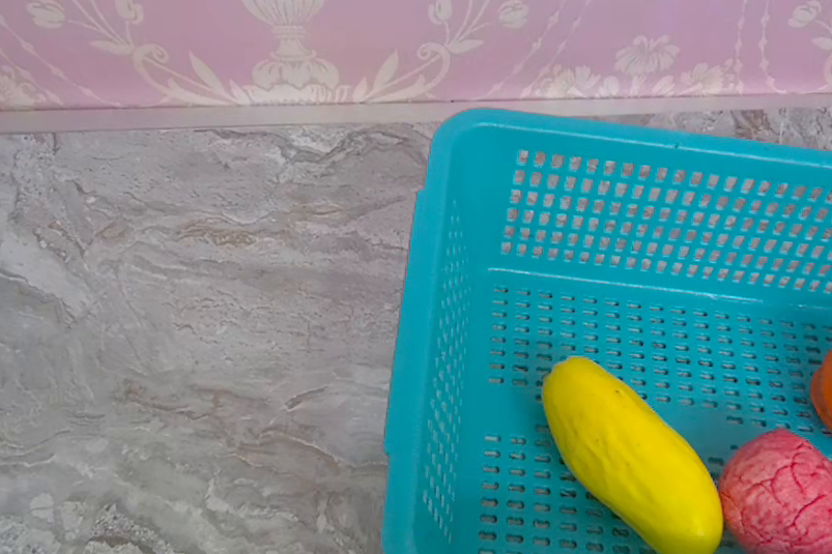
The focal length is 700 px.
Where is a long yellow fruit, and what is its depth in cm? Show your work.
Position in the image: (626, 453)
Endpoints: (598, 497), (669, 426)
Span in the image = √((669 − 598)² + (497 − 426)²) = 100 px
Physical span ≈ 5.2 cm
Distance from the camera = focal length × physical span ÷ span in the image = 700 × 5.2 ÷ 100 = 36.4 cm
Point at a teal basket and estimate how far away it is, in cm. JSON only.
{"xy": [681, 258], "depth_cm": 46.7}
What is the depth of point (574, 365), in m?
0.401
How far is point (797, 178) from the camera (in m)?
0.420
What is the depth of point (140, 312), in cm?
44.0
